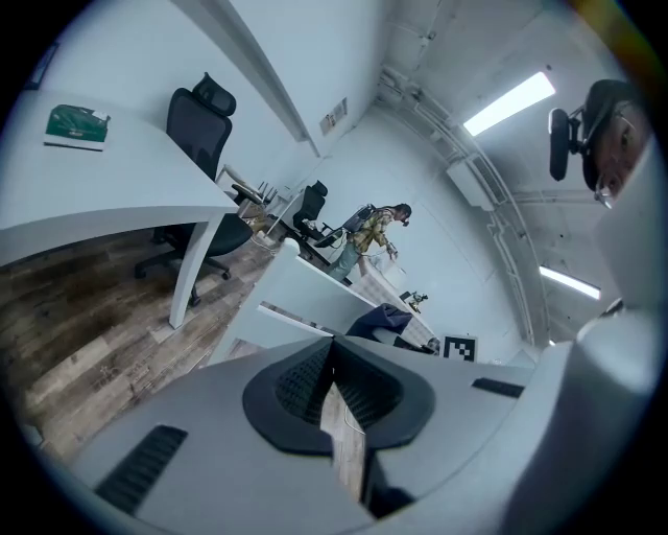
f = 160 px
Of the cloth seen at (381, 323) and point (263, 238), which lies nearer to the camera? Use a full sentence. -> Of the cloth seen at (381, 323) and point (263, 238), the lower depth value goes to the cloth seen at (381, 323).
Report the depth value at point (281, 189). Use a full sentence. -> The camera sees point (281, 189) at a depth of 238.1 centimeters.
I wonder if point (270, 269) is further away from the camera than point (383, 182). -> No
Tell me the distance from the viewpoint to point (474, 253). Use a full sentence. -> Looking through the camera, point (474, 253) is about 259.4 centimeters away.
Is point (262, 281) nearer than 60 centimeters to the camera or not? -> Yes
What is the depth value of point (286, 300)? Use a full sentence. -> Seen from the camera, point (286, 300) lies at a depth of 26.9 centimeters.
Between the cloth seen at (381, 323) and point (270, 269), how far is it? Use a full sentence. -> Going straight from point (270, 269) to the cloth seen at (381, 323) covers 21.7 centimeters.
